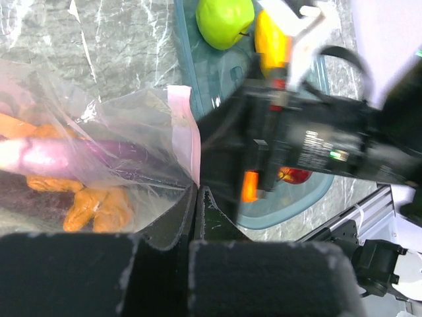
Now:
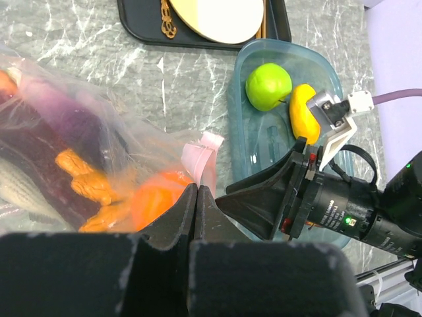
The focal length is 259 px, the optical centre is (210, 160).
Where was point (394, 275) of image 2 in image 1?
[374, 204]
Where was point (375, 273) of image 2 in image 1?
[356, 207]
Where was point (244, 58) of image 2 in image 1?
out of view
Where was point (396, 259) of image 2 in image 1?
[376, 189]
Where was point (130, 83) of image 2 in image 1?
[34, 43]
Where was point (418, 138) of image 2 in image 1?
[398, 58]
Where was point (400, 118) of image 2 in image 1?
[379, 37]
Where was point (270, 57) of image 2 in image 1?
out of view
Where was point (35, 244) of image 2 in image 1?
on the gripper
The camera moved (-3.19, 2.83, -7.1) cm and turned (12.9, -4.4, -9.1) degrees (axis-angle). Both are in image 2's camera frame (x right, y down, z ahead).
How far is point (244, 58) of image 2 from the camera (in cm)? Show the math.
Match in image 1: out of view, so can't triangulate
Depth by eye ≈ 40.1 cm
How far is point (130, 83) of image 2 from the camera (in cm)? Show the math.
Match in image 1: (34, 43)
Lens distortion: small
Corrected for the turn = (34, 43) rotated by (-12.9, 4.4, 9.1) degrees = (87, 90)
Shift in x = 87 − 130 = -43 px
Pixels from centre = 87 − 210 = -123 px
Depth = (focal length × move right − pixels from centre × move ahead) / shift = (259 × (-3.19) − (-123) × (-7.1)) / (-43) = (-826.21 − 873.3) / (-43) = -1699.51 / (-43) = 39.5 cm
